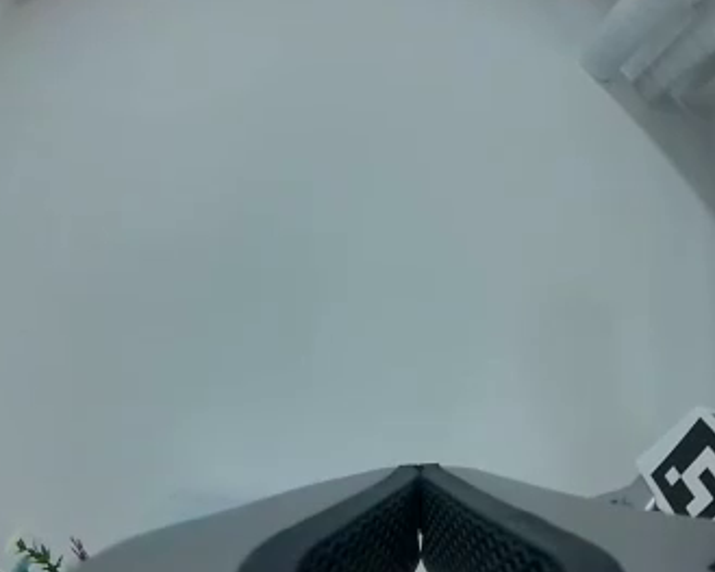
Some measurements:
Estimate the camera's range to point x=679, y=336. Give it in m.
0.635 m.
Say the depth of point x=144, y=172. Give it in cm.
78.2 cm.
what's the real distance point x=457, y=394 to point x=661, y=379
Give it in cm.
58.5 cm.
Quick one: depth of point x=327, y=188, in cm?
74.1 cm.
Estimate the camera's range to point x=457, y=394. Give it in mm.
663 mm.
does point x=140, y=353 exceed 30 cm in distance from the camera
Yes.
